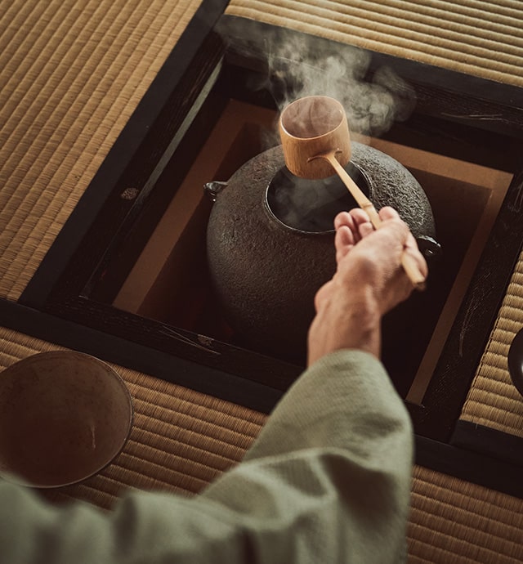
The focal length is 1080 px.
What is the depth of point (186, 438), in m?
1.116
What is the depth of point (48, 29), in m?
1.478
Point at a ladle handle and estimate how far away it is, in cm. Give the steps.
Position in the image: (376, 219)
Edges: (328, 154), (423, 288)
Apparent span = √((423 - 328)² + (288 - 154)²) = 164 px
True span ≈ 15.8 cm
Distance from the camera = focal length × true span / apparent span = 1080 × 15.8 / 164 = 104.0 cm
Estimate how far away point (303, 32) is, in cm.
139.5
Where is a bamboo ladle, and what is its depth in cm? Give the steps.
Position in the image: (327, 153)
Edges: (292, 102), (422, 288)
Apparent span = √((422 - 292)² + (288 - 102)²) = 227 px
True span ≈ 24.2 cm
Distance from the camera = focal length × true span / apparent span = 1080 × 24.2 / 227 = 115.1 cm
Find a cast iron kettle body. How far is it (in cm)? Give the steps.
Position in the image: (287, 253)
Edges: (218, 301), (401, 165)
Apparent span = √((401 - 218)² + (301 - 165)²) = 228 px
True span ≈ 24.9 cm
Distance from the camera = focal length × true span / apparent span = 1080 × 24.9 / 228 = 117.9 cm
